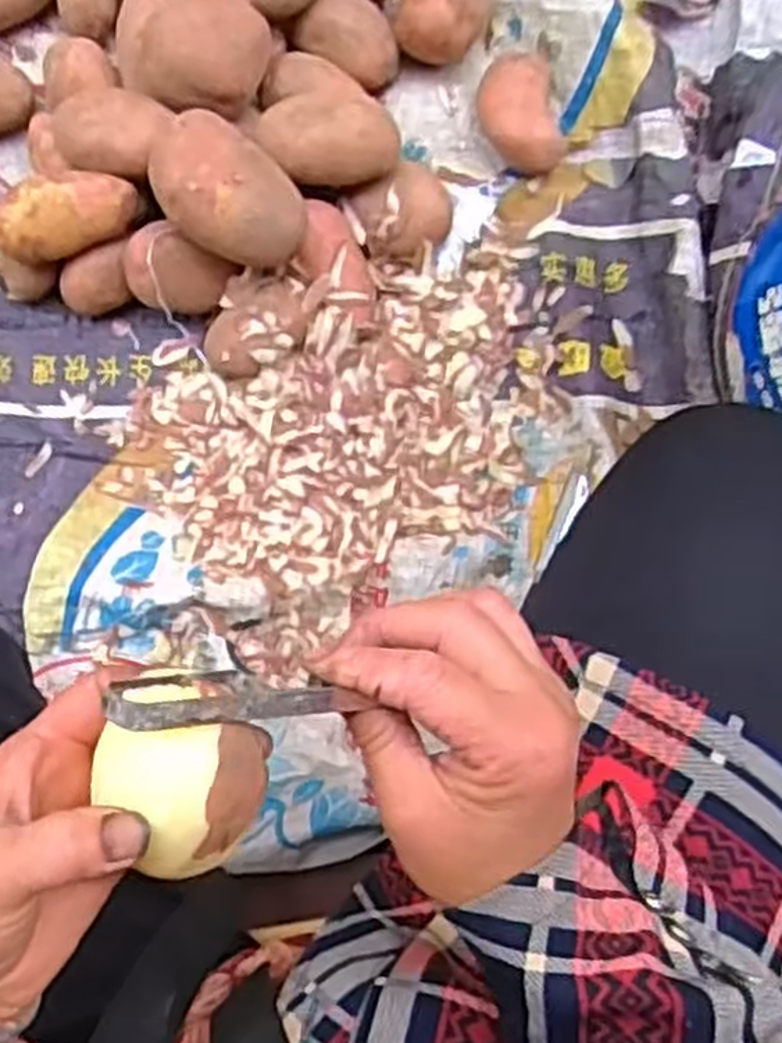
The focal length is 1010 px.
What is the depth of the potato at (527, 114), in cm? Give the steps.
Opposite edges: (503, 54), (533, 177)
Actual size ≈ 10.3 cm
Size in the image = √((533 - 503)² + (177 - 54)²) = 127 px
Distance = focal length · actual size / size in the image = 1010 · 10.3 / 127 = 81.9 cm
